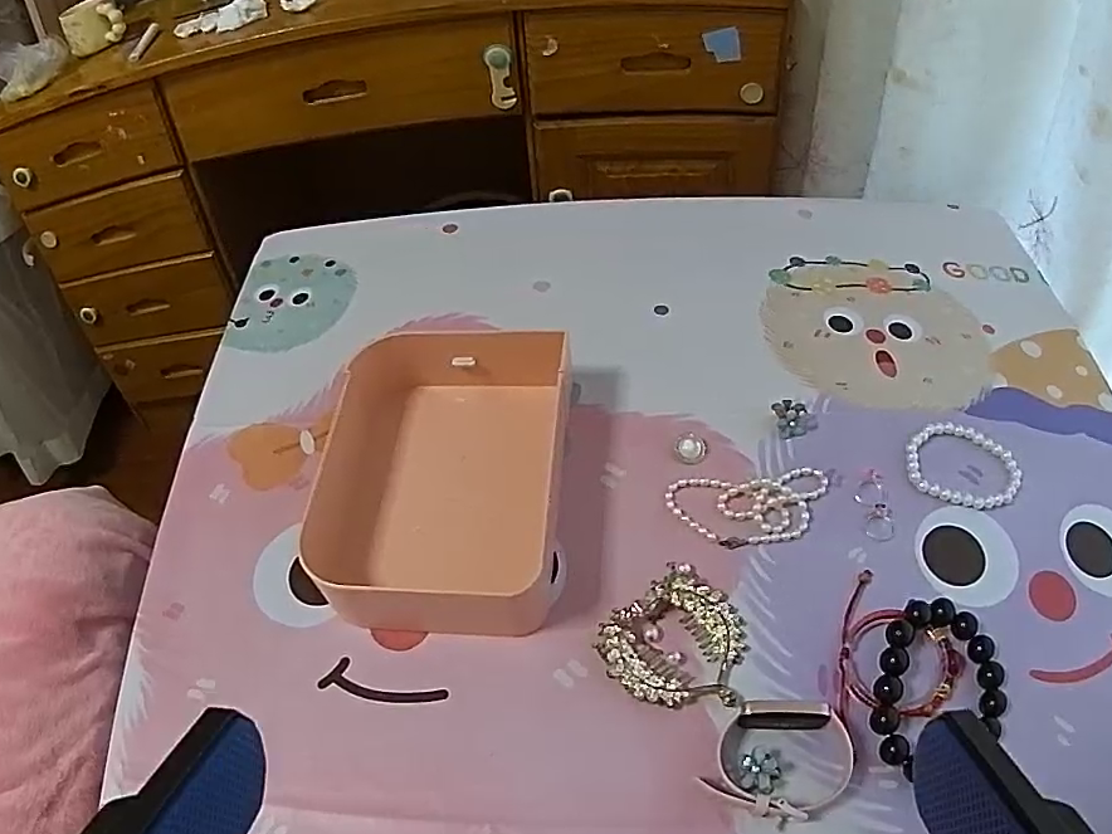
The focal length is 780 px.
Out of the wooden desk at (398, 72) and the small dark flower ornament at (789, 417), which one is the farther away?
The wooden desk
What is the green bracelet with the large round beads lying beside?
That bracelet is black, and it's by a red cord bracelet.
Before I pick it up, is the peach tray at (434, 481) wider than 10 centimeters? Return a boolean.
True
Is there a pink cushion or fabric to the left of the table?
Yes, there is something soft and pink to the left of the table.
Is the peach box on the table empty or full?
The peach box is empty.
